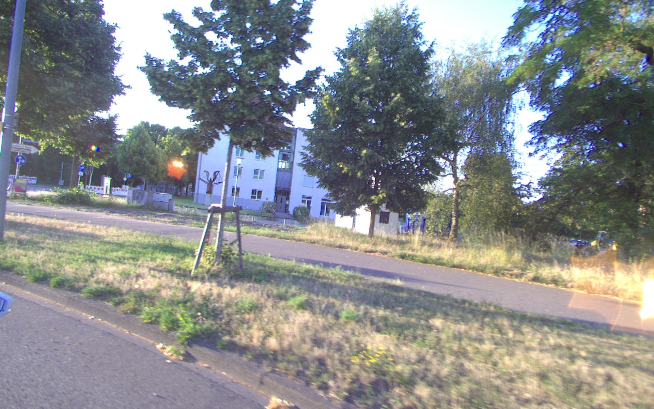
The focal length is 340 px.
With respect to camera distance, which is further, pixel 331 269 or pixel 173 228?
pixel 173 228

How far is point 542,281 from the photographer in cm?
934

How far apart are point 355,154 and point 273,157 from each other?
768 centimetres

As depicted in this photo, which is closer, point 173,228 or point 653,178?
point 173,228

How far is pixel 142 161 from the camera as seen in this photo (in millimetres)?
53672

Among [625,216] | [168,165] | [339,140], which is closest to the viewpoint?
[339,140]

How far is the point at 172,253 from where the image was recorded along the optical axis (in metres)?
7.74

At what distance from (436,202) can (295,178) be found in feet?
108

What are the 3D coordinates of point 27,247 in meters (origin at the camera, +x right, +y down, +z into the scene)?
(-5.87, 0.65, 6.55)

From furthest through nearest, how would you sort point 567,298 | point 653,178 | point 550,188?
point 550,188 > point 653,178 > point 567,298

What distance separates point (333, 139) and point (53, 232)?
9.14m

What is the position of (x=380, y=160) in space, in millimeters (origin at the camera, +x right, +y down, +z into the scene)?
(1845, -1805, 11877)

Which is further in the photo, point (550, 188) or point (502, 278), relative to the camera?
point (550, 188)

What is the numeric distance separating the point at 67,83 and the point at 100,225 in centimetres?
468

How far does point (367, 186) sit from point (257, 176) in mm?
36085

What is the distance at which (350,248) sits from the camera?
40.1ft

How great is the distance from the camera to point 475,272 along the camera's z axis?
33.3ft

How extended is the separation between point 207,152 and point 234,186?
41185 mm

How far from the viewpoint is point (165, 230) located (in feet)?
40.6

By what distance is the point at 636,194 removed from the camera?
56.2 feet

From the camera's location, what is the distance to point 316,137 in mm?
12822

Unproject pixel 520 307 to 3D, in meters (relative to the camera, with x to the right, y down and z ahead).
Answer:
(3.72, 1.75, 6.51)

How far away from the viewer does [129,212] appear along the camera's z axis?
19.0 meters
